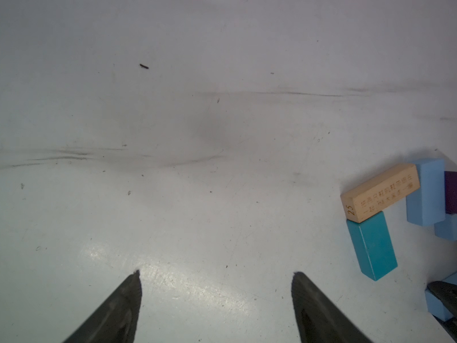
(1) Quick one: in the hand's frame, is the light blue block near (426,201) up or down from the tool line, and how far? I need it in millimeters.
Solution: You'd move 22 mm down.
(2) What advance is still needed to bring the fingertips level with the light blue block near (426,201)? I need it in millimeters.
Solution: That'd be 93 mm.
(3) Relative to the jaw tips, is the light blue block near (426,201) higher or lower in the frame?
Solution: In the frame, the light blue block near (426,201) appears higher than the jaw tips.
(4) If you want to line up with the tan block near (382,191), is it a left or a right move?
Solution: I'm going with right.
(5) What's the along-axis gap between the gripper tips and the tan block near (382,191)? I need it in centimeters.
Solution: Estimated 8.9 cm.
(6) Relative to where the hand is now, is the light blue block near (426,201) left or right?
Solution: That's right.
